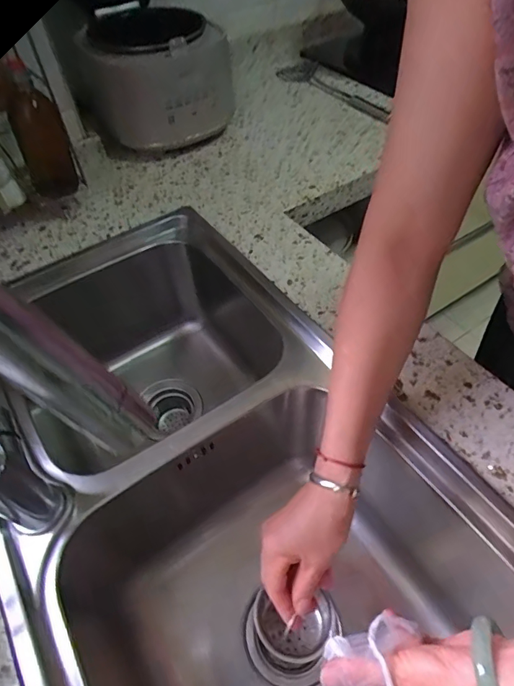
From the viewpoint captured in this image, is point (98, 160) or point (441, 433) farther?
point (98, 160)

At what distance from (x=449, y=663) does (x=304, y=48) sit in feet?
4.039

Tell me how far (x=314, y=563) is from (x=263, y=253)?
405 millimetres

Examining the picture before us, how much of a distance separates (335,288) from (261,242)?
138mm

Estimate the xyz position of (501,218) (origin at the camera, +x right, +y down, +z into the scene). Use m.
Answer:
(0.148, -0.076, 0.266)

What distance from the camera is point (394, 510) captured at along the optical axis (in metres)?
0.591

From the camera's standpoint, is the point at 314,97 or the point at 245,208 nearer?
the point at 245,208

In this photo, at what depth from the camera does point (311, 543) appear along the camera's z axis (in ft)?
1.205

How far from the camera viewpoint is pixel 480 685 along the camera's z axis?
0.284m

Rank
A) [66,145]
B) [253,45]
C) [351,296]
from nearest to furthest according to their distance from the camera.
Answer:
[351,296], [66,145], [253,45]

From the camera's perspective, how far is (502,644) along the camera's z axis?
297mm

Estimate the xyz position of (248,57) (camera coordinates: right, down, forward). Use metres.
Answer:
(-0.021, -0.691, 1.066)

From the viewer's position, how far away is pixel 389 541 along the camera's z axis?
0.579 metres

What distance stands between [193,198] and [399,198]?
455 mm

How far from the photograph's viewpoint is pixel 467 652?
29.9 cm

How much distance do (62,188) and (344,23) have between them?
900 mm

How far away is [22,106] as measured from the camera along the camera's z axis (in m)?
0.578

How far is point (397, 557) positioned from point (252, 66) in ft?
3.543

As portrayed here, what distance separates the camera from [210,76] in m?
0.715

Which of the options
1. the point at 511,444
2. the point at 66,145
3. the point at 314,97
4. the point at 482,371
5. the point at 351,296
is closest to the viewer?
the point at 351,296

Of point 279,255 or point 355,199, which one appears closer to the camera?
point 279,255

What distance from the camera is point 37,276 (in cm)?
59.7

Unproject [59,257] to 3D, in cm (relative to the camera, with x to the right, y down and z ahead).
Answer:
(-28.5, -12.3, 63.1)
